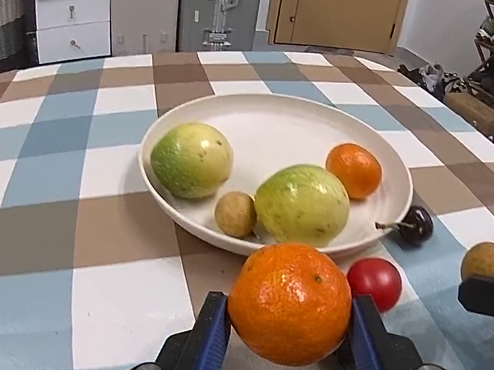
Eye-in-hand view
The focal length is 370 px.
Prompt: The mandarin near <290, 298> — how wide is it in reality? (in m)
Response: About 0.039 m

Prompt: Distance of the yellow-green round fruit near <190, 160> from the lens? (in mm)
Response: About 225 mm

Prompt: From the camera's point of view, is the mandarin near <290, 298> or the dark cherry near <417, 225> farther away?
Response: The dark cherry

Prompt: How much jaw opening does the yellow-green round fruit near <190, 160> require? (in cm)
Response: About 5.1 cm

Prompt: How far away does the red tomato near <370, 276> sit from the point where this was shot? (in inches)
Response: About 7.5 in

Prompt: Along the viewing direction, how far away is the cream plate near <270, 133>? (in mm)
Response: About 347 mm

